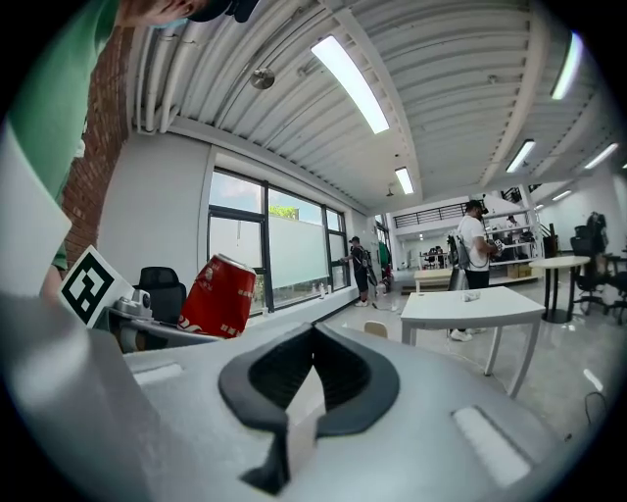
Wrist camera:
**What distance separates pixel (343, 160) from the camera? Roughly is fine.**
Approximately 2.4 meters

**depth from camera for pixel (229, 229)
Roughly is fine.**
Approximately 1.9 meters

**Work out which of pixel (370, 171) and the can at pixel (218, 296) is closer to the camera.**
The can at pixel (218, 296)

